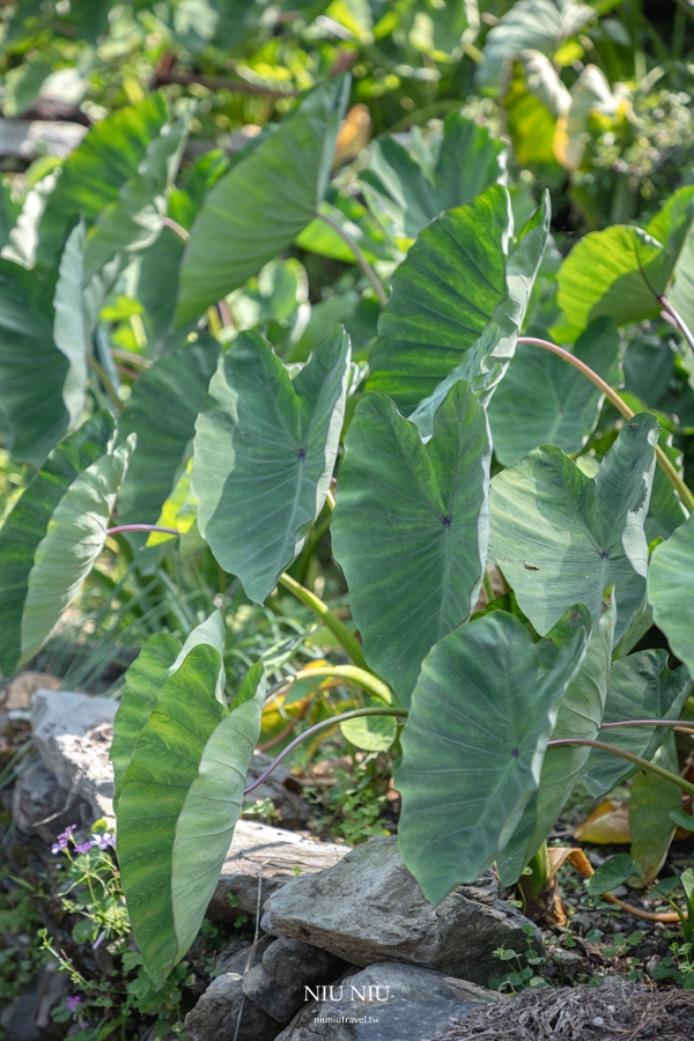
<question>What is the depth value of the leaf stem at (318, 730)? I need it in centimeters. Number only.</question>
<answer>170</answer>
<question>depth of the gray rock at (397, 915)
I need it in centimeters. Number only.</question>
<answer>162</answer>
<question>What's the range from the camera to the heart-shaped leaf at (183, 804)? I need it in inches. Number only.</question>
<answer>57</answer>
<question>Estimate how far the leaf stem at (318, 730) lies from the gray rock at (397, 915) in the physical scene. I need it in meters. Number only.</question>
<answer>0.24</answer>
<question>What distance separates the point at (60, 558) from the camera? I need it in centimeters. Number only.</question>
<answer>181</answer>
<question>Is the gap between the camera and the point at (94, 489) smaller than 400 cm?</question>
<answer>Yes</answer>
